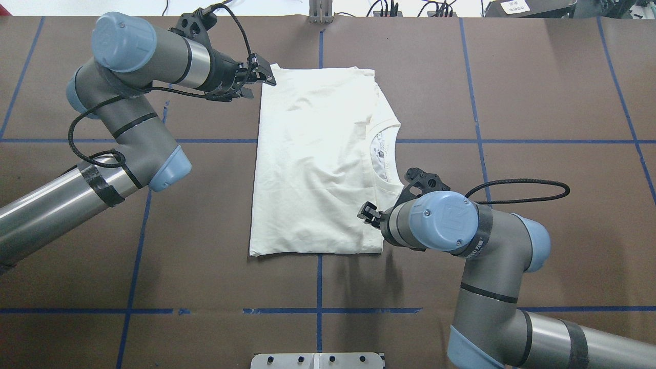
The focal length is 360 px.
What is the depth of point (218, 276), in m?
0.78
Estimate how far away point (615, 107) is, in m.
0.94
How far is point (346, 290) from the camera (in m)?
0.77
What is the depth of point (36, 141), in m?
0.89
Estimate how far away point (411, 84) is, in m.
0.96
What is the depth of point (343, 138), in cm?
88.8
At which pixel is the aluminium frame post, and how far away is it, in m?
(320, 11), 0.990 m
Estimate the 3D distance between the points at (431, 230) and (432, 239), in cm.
1.3
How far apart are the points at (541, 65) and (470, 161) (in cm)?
36.9
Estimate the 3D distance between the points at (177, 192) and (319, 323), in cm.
44.5
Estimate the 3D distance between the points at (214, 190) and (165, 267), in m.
0.20
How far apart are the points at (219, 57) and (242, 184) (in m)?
0.33
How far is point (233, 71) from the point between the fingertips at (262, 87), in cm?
13.3
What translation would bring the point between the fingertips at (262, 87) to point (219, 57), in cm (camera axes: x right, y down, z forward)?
-4.4, -0.9, -15.6
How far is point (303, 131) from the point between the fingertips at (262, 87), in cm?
16.6
